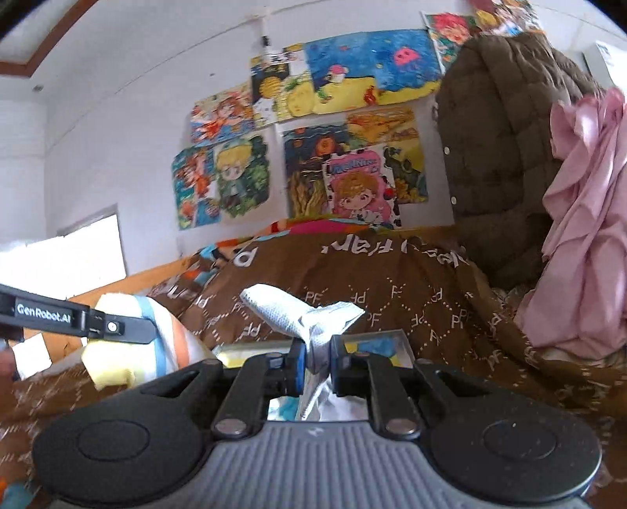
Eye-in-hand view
further back: pixel (98, 191) or pixel (401, 149): Pixel (98, 191)
depth of pixel (305, 118): 104 centimeters
viewer distance to pixel (540, 279): 34 centimeters
